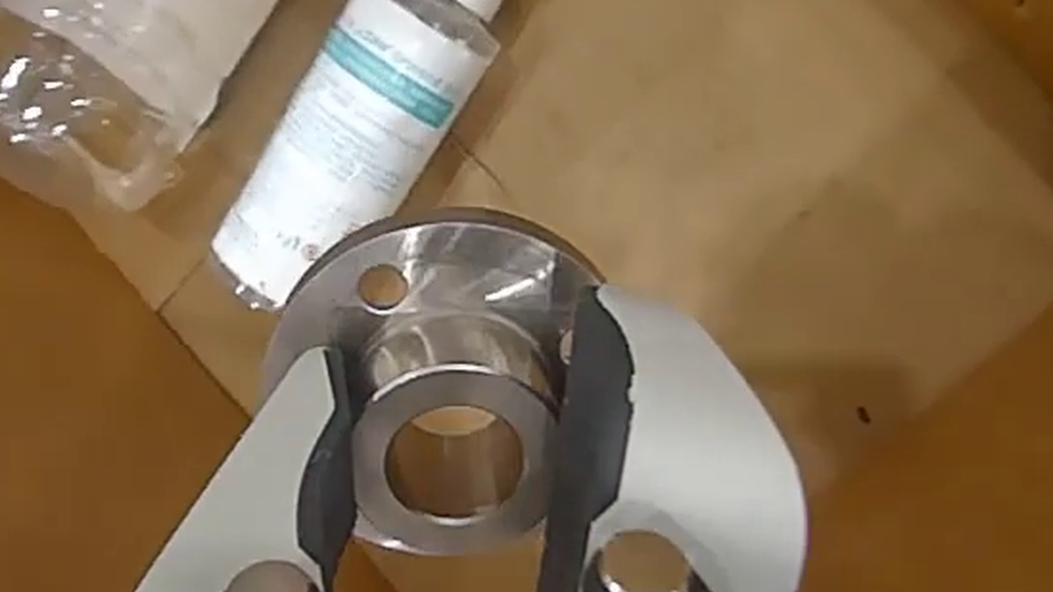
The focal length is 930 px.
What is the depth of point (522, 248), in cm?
12.4
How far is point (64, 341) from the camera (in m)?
0.252
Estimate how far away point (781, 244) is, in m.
0.237
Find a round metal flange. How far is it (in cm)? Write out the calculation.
Pixel: (445, 318)
Edges: (380, 543), (456, 213)
Apparent size = √((456 - 380)² + (543 - 213)²) = 339 px
Physical size ≈ 4.6 cm
Depth = focal length · physical size / apparent size = 930 · 4.6 / 339 = 12.6 cm
